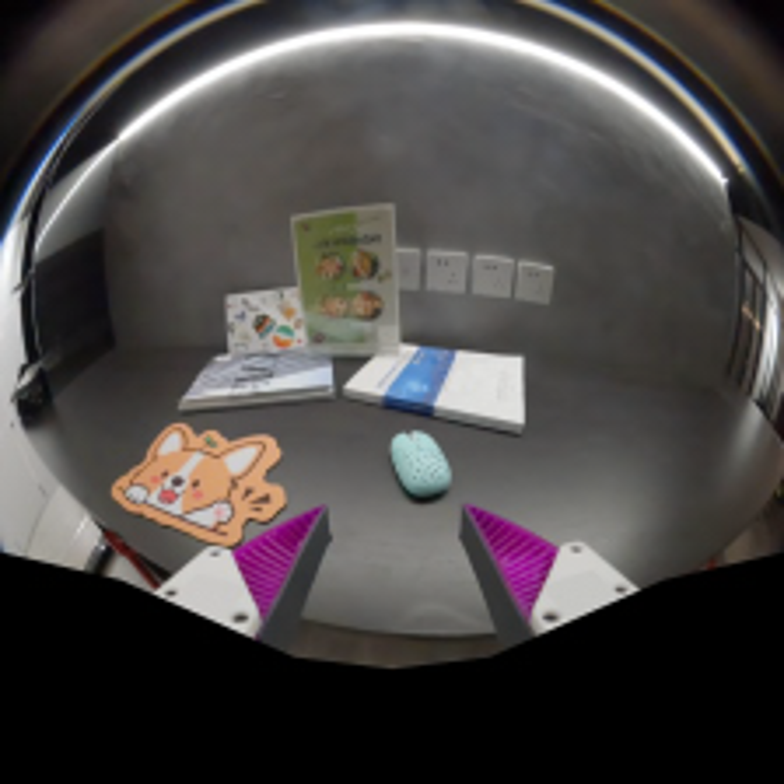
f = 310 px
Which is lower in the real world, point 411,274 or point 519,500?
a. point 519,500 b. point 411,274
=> a
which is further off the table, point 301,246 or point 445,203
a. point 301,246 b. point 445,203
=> b
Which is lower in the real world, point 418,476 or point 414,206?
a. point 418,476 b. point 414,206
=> a
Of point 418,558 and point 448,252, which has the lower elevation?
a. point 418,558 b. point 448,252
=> a
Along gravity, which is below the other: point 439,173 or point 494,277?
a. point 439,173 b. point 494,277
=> b
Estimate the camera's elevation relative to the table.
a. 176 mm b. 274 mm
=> b
